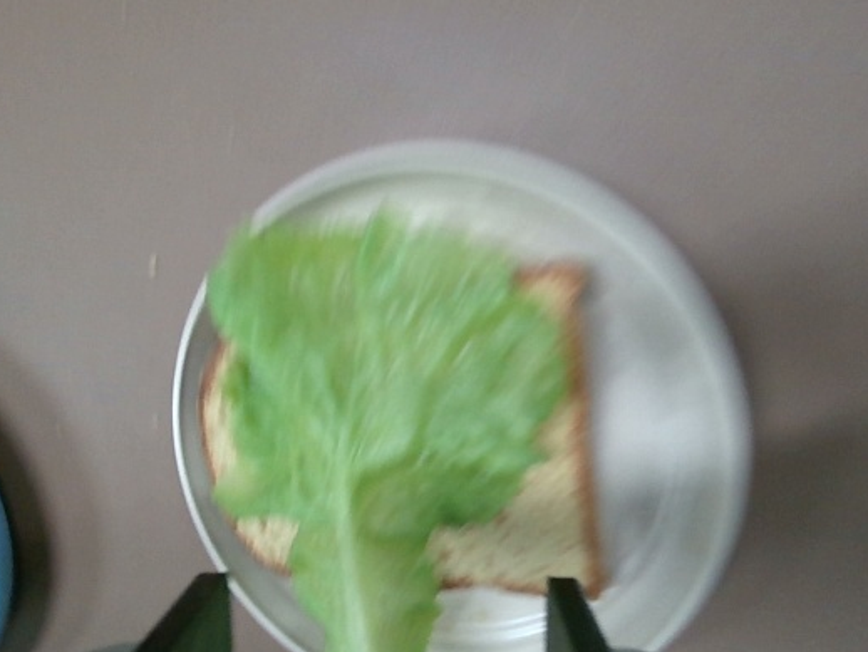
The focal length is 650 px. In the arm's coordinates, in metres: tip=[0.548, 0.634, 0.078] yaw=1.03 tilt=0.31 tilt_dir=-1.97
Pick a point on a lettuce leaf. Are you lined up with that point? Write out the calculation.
Lettuce leaf: at (384, 438)
Spot straight below the gripper: (452, 518)
Offset right in the picture ~ -0.013 m
Offset up in the picture ~ 0.034 m
Picture right, in the arm's axes = (cos(yaw), sin(yaw)) = (cos(1.03), sin(1.03)) = (0.515, 0.857)
Picture up, in the arm's axes = (-sin(yaw), cos(yaw)) = (-0.857, 0.515)
Move = offset right * picture right + offset up * picture up = -0.013 * (0.515, 0.857) + 0.034 * (-0.857, 0.515) = (-0.036, 0.006) m
Target = tip + move = (0.548, 0.634) + (-0.036, 0.006) = (0.512, 0.640) m
Length of the move = sqrt((-0.036)**2 + 0.006**2) = 0.036 m
Lined up (within 0.02 m)? 0.036 >= 0.02, so no
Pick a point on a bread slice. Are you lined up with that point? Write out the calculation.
Bread slice: at (542, 496)
Spot straight below the gripper: (452, 518)
Offset right in the picture ~ 0.029 m
Offset up in the picture ~ 0.007 m
Picture right, in the arm's axes = (cos(yaw), sin(yaw)) = (cos(1.03), sin(1.03)) = (0.515, 0.857)
Picture up, in the arm's axes = (-sin(yaw), cos(yaw)) = (-0.857, 0.515)
Move = offset right * picture right + offset up * picture up = 0.029 * (0.515, 0.857) + 0.007 * (-0.857, 0.515) = (0.009, 0.028) m
Target = tip + move = (0.548, 0.634) + (0.009, 0.028) = (0.557, 0.662) m
Length of the move = sqrt(0.009**2 + 0.028**2) = 0.029 m
Lined up (within 0.02 m)? 0.029 >= 0.02, so no
